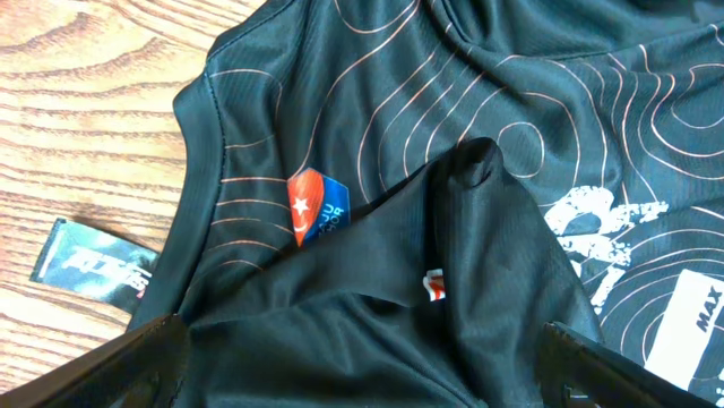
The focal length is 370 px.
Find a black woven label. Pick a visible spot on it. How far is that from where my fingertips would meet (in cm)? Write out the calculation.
Where the fingertips would meet: at (360, 335), depth ≈ 9.5 cm
Black woven label: at (92, 263), depth ≈ 15.3 cm
Forward = object depth − fingertip depth = 15.3 − 9.5 = 5.8 cm
Right of the fingertips ≈ -11.3 cm
Down from the fingertips ≈ -0.9 cm
Distance = √(forward² + right² + down²) = √(5.8² + (-11.3)² + (-0.9)²) = 12.7 cm
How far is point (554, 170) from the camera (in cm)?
15.9
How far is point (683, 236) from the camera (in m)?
0.169
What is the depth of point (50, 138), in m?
0.152
